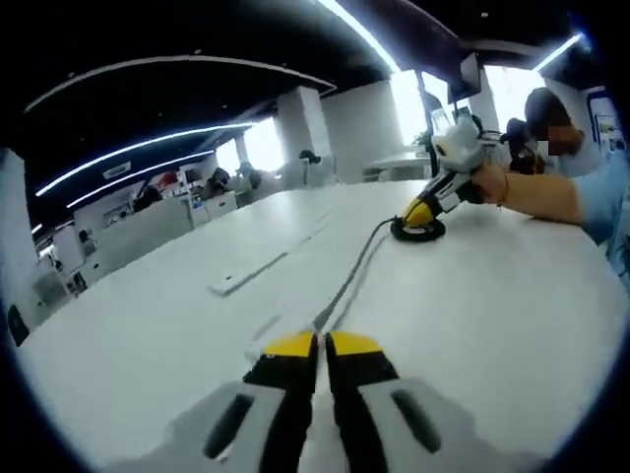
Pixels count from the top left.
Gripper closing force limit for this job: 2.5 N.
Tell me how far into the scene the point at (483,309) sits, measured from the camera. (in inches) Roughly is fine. 5
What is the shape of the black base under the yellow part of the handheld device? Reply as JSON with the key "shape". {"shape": "round"}
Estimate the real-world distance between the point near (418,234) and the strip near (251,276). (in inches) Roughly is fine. 10
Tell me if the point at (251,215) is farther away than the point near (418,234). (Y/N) Y
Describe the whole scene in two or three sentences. A wide-angle view looks across a large white tabletop in an office with a dark ceiling and bright linear lights. On the right, a person's hand holds a grey and yellow device on the table, with a dark cable running from it. Other people and workstations are visible in the background, and gripper fingers with yellow tips show at the bottom.
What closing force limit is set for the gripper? 2.5 N
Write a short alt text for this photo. A gripper's view across a white table in an office, where a hand holds a grey and yellow device.
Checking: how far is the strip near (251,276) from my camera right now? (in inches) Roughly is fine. 12
